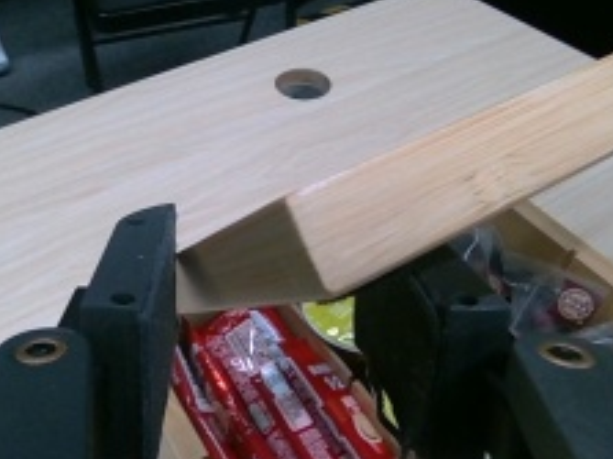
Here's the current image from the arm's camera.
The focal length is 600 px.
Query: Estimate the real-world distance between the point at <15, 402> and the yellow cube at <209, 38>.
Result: I can't tell, because I don't see any yellow cube.
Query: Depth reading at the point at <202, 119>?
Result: 49.5 cm
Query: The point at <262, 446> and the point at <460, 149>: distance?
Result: 18.7 cm
